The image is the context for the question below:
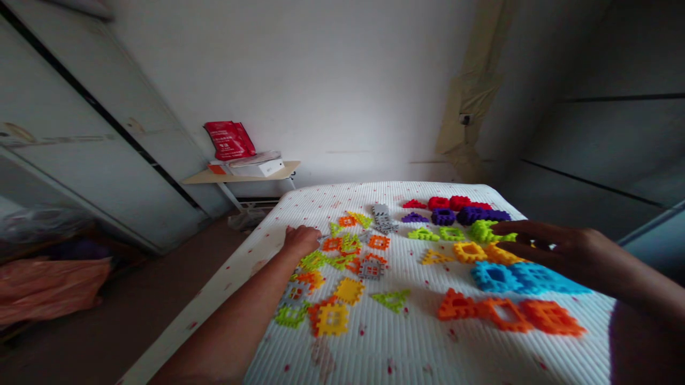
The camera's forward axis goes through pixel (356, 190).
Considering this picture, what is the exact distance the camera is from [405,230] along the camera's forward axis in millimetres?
488

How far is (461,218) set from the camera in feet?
1.61

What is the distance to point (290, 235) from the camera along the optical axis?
0.41 metres

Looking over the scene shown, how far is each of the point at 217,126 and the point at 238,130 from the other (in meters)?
0.12

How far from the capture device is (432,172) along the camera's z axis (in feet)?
4.52

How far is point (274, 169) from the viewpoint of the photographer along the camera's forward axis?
4.046ft

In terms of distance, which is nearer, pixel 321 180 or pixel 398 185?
pixel 398 185

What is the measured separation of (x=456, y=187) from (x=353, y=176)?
0.98 metres

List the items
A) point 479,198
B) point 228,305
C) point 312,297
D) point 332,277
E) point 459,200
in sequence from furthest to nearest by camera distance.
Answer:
point 479,198
point 459,200
point 332,277
point 312,297
point 228,305

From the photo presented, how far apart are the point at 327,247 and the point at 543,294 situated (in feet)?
1.46

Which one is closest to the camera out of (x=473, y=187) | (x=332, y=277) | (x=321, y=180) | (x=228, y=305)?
(x=228, y=305)

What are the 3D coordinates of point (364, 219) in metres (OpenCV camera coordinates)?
(0.027, 0.124, 0.537)

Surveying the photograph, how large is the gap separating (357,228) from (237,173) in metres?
1.13

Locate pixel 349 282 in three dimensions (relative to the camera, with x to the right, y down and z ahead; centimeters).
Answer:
(-1.3, 25.8, 35.3)

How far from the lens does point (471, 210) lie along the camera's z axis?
0.47 metres

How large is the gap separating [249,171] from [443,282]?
4.265ft

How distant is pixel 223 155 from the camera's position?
1245 millimetres

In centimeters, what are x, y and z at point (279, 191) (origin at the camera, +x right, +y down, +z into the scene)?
(-73.7, 2.1, 164.0)

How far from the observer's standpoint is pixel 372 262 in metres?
0.39

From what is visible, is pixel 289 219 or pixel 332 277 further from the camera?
pixel 289 219

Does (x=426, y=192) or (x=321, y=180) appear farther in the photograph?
(x=321, y=180)

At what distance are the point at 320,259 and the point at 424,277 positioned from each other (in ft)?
0.77

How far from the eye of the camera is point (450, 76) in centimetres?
97.3
